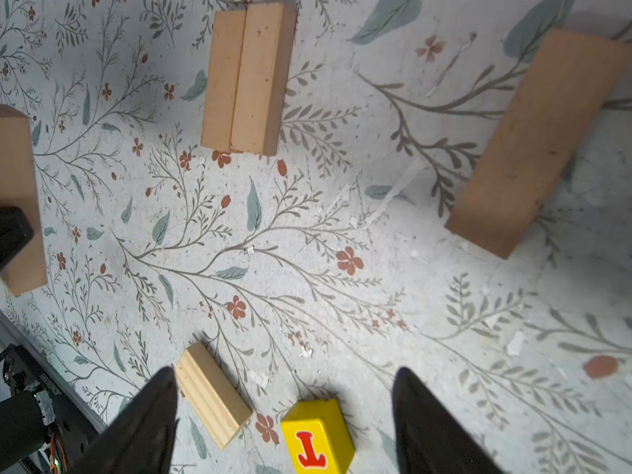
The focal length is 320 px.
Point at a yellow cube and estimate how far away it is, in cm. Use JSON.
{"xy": [319, 444], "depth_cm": 16.6}
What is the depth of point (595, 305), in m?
0.120
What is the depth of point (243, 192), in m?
0.207
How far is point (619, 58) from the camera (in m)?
0.103
